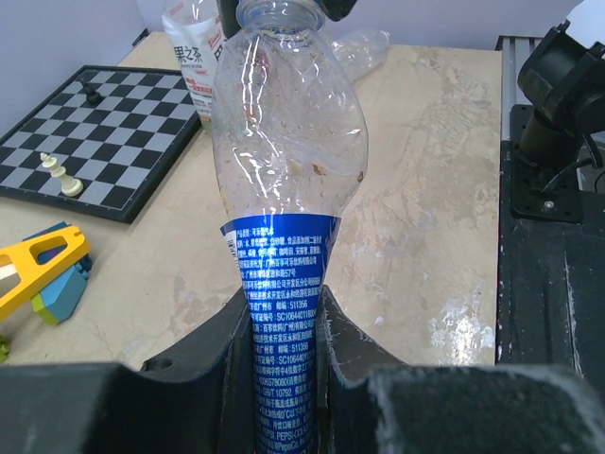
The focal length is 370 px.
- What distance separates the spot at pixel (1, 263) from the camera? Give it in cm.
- roughly 39.7 cm
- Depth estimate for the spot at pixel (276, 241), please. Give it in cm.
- roughly 10.2 cm
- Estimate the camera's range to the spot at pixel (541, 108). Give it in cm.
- roughly 37.2 cm
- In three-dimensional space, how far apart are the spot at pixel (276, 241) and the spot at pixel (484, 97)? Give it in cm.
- roughly 56.1 cm
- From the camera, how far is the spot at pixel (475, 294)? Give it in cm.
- roughly 36.9 cm
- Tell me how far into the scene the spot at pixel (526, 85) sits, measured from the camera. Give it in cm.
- roughly 38.2 cm
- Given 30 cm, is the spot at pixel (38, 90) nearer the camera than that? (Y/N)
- N
